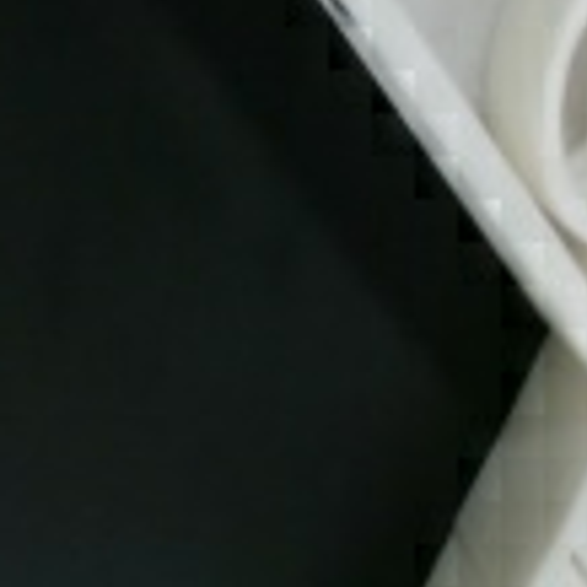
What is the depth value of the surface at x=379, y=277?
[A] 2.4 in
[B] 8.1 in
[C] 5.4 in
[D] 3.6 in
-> B
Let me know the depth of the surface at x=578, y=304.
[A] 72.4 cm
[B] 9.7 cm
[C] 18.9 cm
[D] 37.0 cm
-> C
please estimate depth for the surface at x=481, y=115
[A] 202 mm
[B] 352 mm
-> A
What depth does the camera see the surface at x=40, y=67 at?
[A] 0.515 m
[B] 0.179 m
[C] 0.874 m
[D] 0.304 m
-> B
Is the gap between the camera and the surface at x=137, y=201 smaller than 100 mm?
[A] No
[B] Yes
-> A
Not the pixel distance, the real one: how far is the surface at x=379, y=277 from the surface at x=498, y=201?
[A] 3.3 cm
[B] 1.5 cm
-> A
